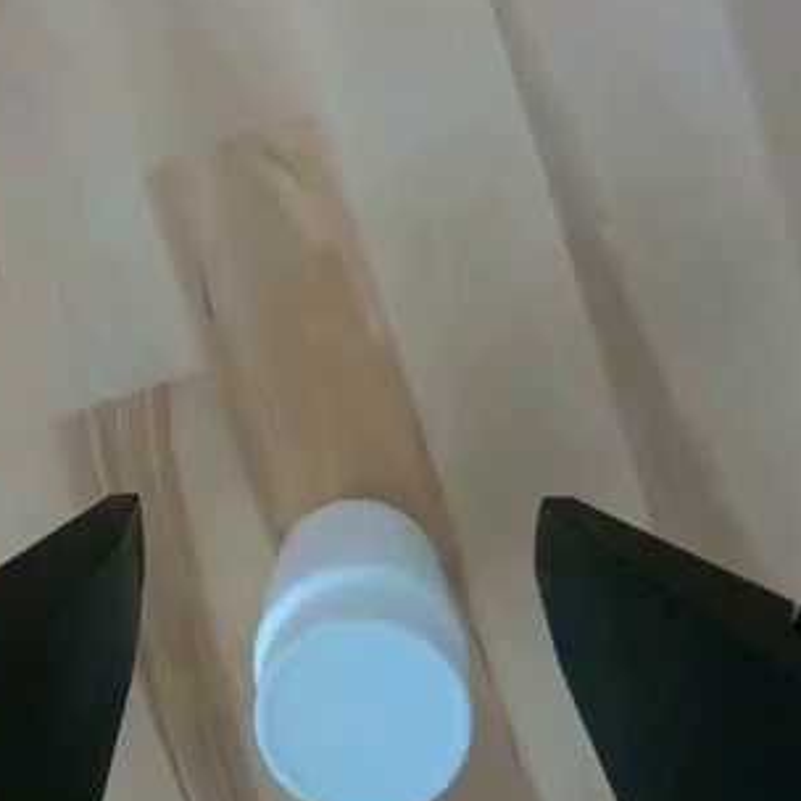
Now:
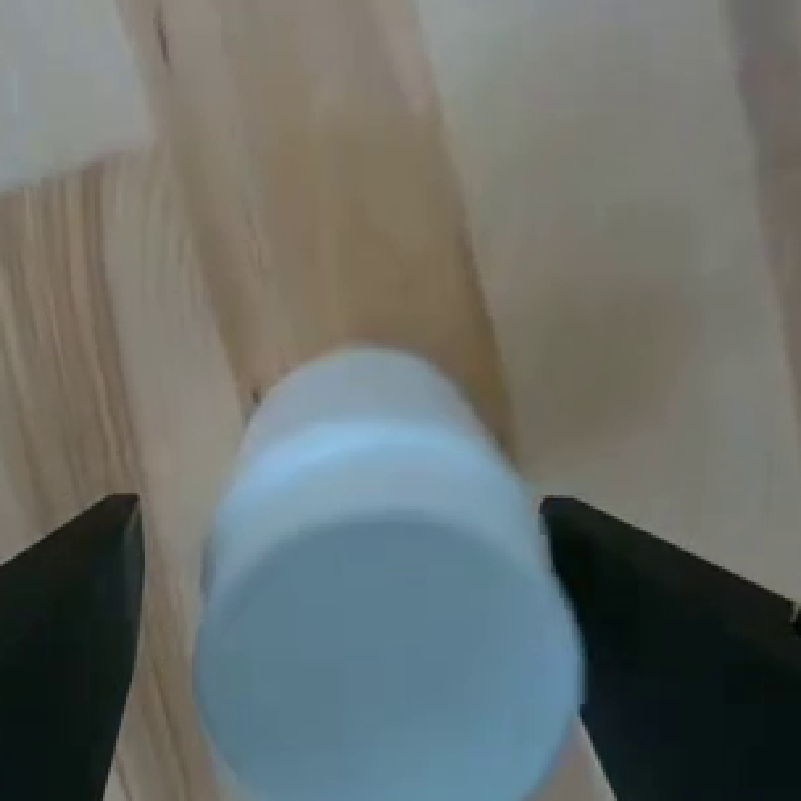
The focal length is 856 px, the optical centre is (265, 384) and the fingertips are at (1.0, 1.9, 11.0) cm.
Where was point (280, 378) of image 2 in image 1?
[296, 522]
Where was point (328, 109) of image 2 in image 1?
[318, 340]
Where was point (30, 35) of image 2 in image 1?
[117, 301]
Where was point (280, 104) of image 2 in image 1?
[286, 339]
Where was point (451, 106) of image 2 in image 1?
[400, 336]
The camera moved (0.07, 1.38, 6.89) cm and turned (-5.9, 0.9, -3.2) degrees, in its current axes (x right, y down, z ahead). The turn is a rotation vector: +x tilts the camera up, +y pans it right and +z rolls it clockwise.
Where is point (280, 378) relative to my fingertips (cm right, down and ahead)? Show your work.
In image 1: (296, 522)
Lens distortion: small
With the camera's turn undone = (296, 522) rotated by (5.9, -0.9, 3.2) degrees = (277, 434)
Shift in y = 434 - 378 = 56 px
Pixels from centre = 434 - 384 = 50 px
Depth = (focal length * move down - pixels from centre * move ahead) / shift = (856 * 1.38 - 50 * 6.89) / 56 = (1181.28 - 344.5) / 56 = 836.78 / 56 = 14.9 cm
Right of the camera = (x - centre x) * depth / focal length = (280 - 265) * 14.9 / 856 = 0.3 cm
Down from the camera = (y - centre y) * depth / focal length = (378 - 384) * 14.9 / 856 = -0.1 cm
From the fingertips = (right, down, depth) - fingertips = (0.3, -0.1, 14.9) - (1.0, 1.9, 11.0) = (-0.7, -2.0, 3.9) cm
Between the fingers? no
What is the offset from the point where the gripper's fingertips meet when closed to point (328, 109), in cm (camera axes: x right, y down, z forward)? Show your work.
In image 1: (318, 340)
Lens distortion: small
With the camera's turn undone = (318, 340) rotated by (5.9, -0.9, 3.2) degrees = (310, 254)
Shift in y = 254 - 109 = 145 px
Pixels from centre = 254 - 384 = -130 px
Depth = (focal length * move down - pixels from centre * move ahead) / shift = (856 * 1.38 - (-130) * 6.89) / 145 = (1181.28 - (-895.7)) / 145 = 2076.98 / 145 = 14.3 cm
Right of the camera = (x - centre x) * depth / focal length = (328 - 265) * 14.3 / 856 = 1.1 cm
Down from the camera = (y - centre y) * depth / focal length = (109 - 384) * 14.3 / 856 = -4.6 cm
From the fingertips = (right, down, depth) - fingertips = (1.1, -4.6, 14.3) - (1.0, 1.9, 11.0) = (0.1, -6.5, 3.3) cm
Between the fingers? no
